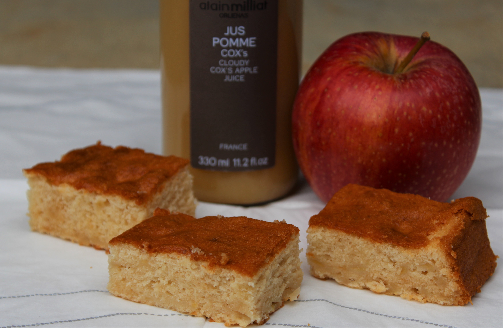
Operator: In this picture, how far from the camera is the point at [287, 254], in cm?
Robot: It's roughly 32.4 cm from the lens.
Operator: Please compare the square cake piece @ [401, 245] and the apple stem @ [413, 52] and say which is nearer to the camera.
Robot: It looks like the square cake piece is nearer.
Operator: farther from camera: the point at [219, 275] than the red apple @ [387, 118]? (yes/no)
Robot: No.
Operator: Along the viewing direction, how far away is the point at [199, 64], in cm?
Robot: Somewhere near 39.2 cm.
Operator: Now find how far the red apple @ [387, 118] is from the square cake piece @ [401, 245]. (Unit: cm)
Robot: I'd say 6.5 cm.
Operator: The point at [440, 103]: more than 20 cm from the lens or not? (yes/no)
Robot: Yes.
